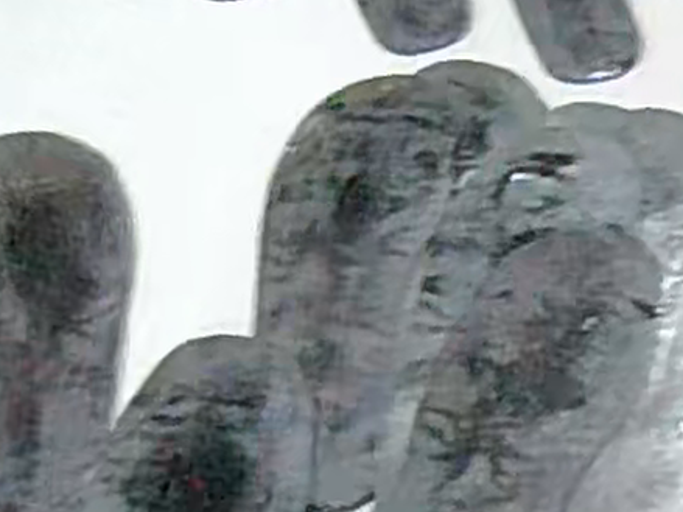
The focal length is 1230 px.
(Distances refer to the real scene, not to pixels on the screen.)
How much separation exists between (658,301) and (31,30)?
44.3 cm

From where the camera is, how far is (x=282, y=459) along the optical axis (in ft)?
1.913

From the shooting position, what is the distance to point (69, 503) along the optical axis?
58.5cm

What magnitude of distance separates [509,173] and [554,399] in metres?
0.138

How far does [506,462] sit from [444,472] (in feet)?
0.093

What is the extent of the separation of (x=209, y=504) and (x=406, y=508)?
93 millimetres

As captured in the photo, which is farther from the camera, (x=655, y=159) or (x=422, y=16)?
(x=422, y=16)

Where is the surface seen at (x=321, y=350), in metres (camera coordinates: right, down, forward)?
(-0.009, 0.046, 0.603)

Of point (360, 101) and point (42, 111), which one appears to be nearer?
point (360, 101)

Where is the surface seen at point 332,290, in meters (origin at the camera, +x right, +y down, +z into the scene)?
(-0.004, 0.017, 0.620)

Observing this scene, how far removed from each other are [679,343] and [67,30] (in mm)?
439

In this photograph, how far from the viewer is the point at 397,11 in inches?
28.69

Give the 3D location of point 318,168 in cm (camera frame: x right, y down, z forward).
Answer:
(-1.2, -4.7, 66.9)

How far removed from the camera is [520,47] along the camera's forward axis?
0.700 m

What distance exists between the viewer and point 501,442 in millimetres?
556

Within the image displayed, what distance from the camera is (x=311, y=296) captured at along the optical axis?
24.46 inches

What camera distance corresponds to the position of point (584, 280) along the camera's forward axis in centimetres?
60.0

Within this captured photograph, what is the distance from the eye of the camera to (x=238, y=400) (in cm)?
60.1

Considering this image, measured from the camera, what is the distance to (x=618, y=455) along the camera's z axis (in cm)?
54.3

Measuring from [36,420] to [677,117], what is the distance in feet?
1.197
